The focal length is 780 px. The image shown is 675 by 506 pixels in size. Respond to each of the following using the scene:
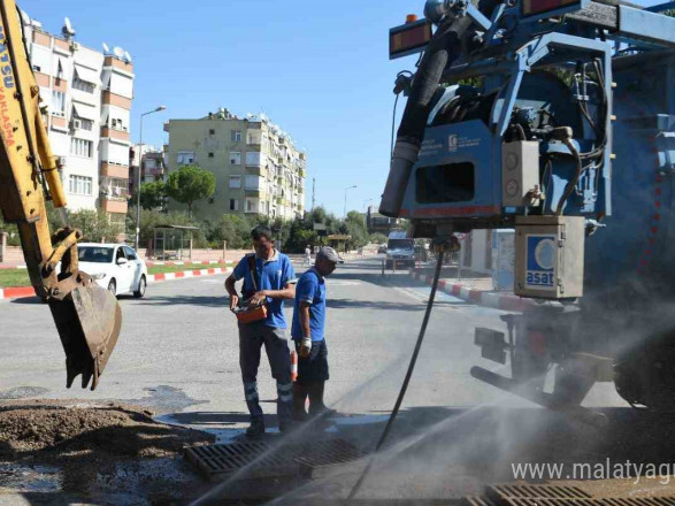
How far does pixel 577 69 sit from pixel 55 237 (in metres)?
3.93

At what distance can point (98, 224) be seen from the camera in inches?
1895

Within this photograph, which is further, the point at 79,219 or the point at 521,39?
the point at 79,219

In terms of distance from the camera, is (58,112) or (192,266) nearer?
(192,266)

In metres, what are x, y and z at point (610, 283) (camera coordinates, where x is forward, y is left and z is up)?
(5.95, -2.07, -0.23)

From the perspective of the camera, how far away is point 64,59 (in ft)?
200

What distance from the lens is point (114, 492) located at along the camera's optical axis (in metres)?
4.81

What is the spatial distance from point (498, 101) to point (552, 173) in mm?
563

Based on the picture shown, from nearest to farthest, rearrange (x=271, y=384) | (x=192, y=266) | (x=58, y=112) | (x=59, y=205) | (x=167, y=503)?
(x=167, y=503) < (x=59, y=205) < (x=271, y=384) < (x=192, y=266) < (x=58, y=112)

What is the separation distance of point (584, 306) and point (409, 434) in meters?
1.74

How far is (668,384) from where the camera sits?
5769 mm

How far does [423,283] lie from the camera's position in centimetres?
3448

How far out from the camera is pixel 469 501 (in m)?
4.63

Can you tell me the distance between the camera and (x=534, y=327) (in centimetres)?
592

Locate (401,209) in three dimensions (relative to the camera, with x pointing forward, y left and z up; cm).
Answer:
(545, -45, 30)

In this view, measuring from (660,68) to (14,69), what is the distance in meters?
4.66

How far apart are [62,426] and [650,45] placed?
526cm

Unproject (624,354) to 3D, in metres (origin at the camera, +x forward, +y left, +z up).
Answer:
(5.85, -2.14, -0.76)

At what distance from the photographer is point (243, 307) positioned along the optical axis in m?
6.23

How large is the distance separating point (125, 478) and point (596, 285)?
12.2 feet

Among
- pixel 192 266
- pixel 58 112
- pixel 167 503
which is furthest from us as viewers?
pixel 58 112

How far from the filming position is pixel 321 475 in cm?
518
